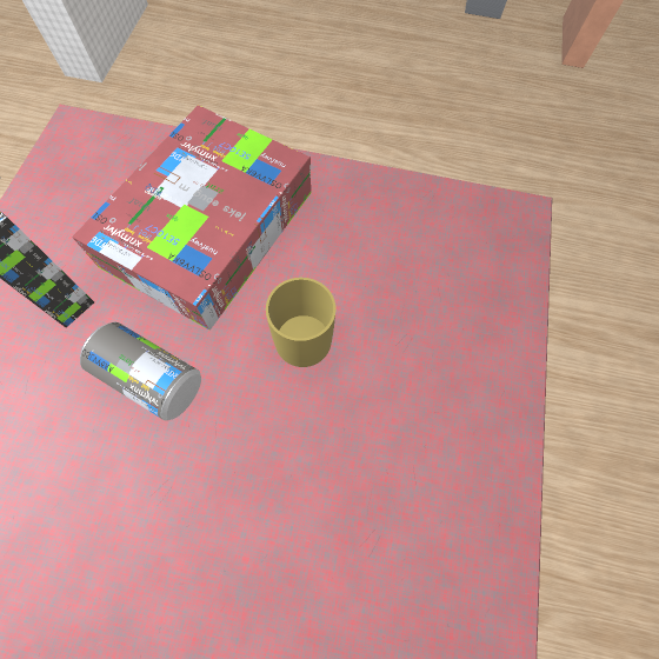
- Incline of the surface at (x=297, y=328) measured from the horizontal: 0 deg
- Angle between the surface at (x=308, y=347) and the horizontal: 89 deg
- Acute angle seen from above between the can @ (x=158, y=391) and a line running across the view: 30 deg
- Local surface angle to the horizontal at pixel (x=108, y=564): 0 deg
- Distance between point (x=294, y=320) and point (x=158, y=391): 0.188 meters
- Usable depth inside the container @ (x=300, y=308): 0.093 meters
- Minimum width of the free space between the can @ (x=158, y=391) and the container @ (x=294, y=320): 0.092 meters
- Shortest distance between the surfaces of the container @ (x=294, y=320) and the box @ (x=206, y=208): 0.072 meters
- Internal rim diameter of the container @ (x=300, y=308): 0.070 meters
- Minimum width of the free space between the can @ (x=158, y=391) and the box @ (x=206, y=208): 0.054 meters
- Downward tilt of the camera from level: 67 deg
